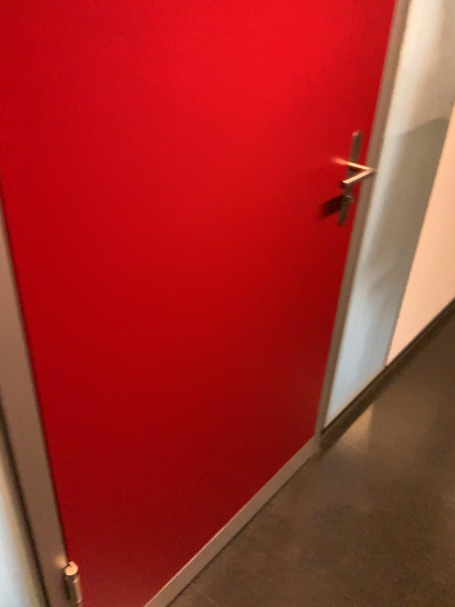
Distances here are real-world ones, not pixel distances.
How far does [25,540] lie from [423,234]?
64.4 inches

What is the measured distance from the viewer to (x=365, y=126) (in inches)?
49.1

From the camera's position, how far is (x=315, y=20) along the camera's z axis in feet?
3.13

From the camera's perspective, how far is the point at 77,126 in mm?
667

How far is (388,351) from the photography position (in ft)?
7.49

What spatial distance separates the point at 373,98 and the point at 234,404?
78 cm

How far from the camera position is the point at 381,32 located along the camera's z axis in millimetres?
1140

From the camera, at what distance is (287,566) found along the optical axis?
1.56 m

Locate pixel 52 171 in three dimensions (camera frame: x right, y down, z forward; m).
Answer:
(-0.22, -0.16, 0.66)

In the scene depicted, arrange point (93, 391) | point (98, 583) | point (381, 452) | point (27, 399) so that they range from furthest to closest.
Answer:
point (381, 452) > point (98, 583) > point (93, 391) > point (27, 399)

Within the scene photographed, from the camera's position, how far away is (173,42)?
73 centimetres

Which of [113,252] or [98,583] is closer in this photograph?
[113,252]

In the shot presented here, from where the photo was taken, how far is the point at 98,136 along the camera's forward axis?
70cm

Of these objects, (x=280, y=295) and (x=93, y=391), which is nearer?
(x=93, y=391)

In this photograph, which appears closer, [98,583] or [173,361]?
[173,361]

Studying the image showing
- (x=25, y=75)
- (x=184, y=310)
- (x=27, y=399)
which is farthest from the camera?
(x=184, y=310)

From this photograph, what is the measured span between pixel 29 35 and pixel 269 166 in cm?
54

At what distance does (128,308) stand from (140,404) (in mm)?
226

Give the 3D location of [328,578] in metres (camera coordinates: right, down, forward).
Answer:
(0.28, 0.77, 1.54)

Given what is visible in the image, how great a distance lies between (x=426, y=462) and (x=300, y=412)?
21.8 inches

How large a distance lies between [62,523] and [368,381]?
151 centimetres

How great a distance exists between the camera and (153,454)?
1.12 meters

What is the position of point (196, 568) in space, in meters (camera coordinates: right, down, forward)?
(-0.08, 0.73, 1.50)
